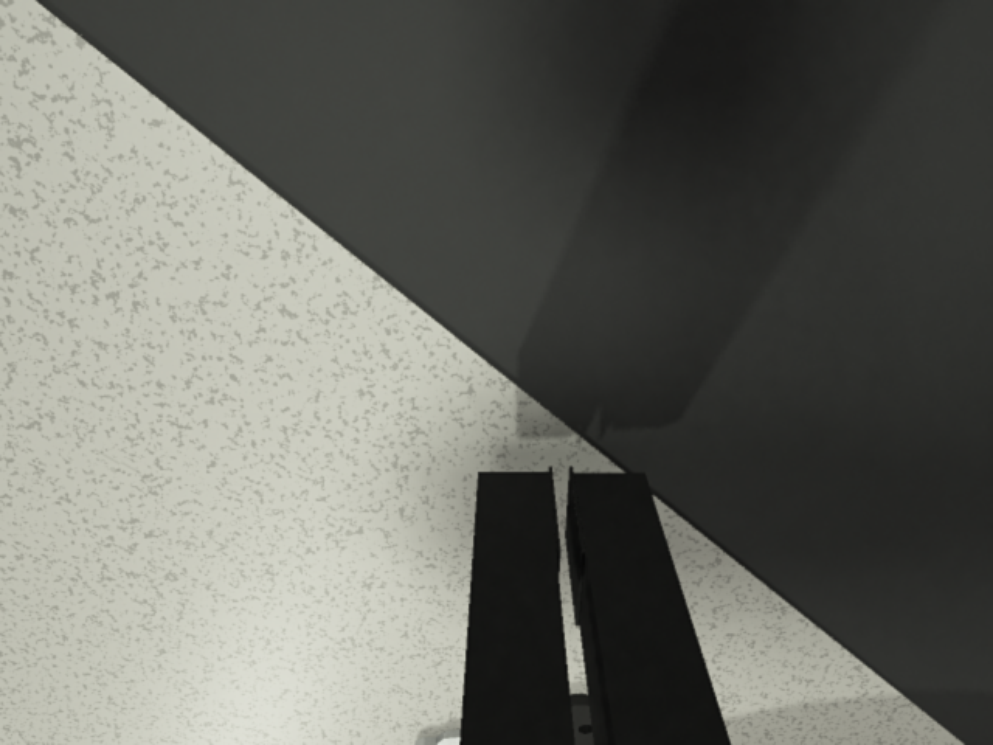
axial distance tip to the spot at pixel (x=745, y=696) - 12 mm
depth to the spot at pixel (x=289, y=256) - 103 mm
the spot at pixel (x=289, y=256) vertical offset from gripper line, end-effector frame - up 45 mm
